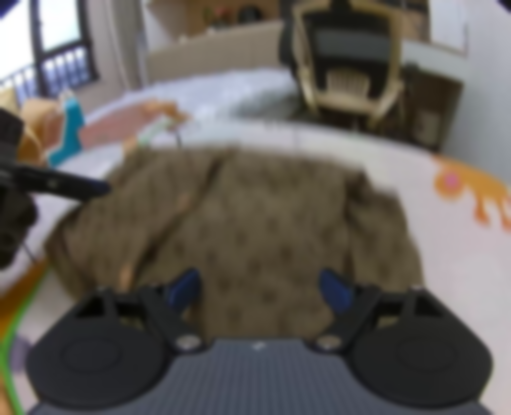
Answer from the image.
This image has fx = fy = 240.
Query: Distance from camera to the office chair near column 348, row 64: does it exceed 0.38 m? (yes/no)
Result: yes
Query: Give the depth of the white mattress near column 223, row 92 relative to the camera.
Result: From the viewpoint of this photo, the white mattress near column 223, row 92 is 0.792 m away.
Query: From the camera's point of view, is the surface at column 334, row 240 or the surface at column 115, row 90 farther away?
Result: Of the surface at column 115, row 90 and the surface at column 334, row 240, the more distant from the viewpoint is the surface at column 115, row 90.
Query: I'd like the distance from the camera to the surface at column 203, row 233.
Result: Seen from the camera, the surface at column 203, row 233 lies at a depth of 0.180 m.
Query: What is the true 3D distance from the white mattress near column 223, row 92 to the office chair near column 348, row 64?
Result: From the white mattress near column 223, row 92 to the office chair near column 348, row 64 it is 0.556 m.
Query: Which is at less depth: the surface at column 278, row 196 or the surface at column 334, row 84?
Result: Looking at the surface at column 278, row 196 and the surface at column 334, row 84, what sits nearer the lens is the surface at column 278, row 196.
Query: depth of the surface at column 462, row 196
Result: The depth of the surface at column 462, row 196 is 0.210 m.
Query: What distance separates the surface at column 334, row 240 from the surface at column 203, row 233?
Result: The surface at column 334, row 240 and the surface at column 203, row 233 sit about 0.097 m from each other.
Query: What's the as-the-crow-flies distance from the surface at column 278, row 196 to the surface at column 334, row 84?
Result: The vector from the surface at column 278, row 196 to the surface at column 334, row 84 has a length of 0.967 m.
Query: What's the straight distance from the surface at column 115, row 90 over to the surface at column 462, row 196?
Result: The segment joining the surface at column 115, row 90 and the surface at column 462, row 196 has a length of 2.881 m.
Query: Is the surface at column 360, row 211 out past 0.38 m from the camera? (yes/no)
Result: no
